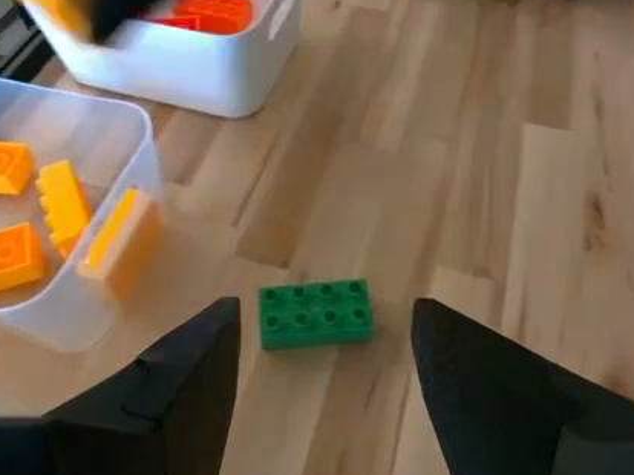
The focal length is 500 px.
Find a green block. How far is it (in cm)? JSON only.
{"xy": [317, 313], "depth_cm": 28.2}
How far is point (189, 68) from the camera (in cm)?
35.7
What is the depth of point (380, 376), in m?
0.281
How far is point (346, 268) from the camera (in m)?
0.320
